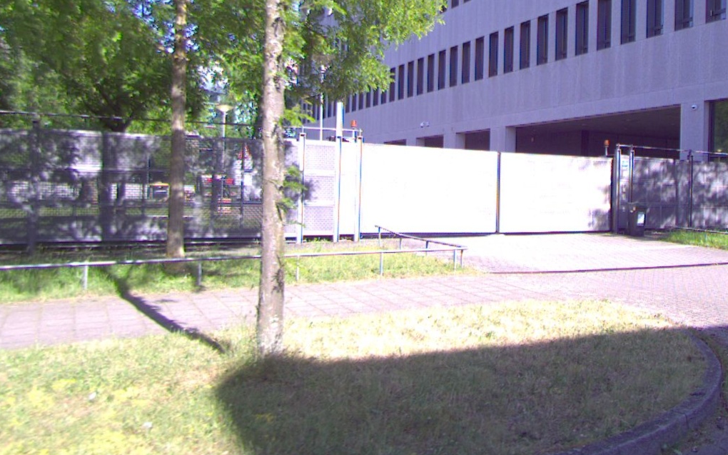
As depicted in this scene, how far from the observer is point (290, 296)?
843 centimetres

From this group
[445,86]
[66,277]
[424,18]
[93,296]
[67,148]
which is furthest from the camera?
[445,86]

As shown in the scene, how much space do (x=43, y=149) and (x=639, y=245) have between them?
12.2m

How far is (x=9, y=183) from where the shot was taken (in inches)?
561

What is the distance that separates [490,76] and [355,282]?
2908 cm

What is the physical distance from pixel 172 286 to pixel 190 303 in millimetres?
1010

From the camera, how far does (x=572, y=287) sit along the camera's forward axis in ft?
29.5

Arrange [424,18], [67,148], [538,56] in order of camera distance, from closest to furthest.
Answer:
[424,18], [67,148], [538,56]

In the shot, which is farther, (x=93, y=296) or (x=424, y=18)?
(x=424, y=18)

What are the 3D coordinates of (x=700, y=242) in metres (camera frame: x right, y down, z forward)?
(7.95, 0.38, 15.65)

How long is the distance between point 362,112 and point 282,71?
1942 inches

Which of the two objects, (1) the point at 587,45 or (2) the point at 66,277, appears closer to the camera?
(2) the point at 66,277

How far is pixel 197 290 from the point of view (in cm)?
902

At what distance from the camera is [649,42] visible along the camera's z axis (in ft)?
83.1

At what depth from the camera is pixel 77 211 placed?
14684 mm

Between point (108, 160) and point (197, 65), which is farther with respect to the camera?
point (108, 160)

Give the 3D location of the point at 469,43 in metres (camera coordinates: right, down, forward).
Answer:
(5.88, -9.89, 38.58)

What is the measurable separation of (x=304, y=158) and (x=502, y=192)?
17.9 ft

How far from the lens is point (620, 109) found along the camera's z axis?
28.6 m

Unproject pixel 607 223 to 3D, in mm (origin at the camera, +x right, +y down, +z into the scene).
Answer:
(7114, -96, 19788)

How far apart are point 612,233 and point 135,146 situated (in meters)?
11.3

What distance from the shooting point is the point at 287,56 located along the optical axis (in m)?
5.11

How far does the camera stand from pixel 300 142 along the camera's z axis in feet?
52.8
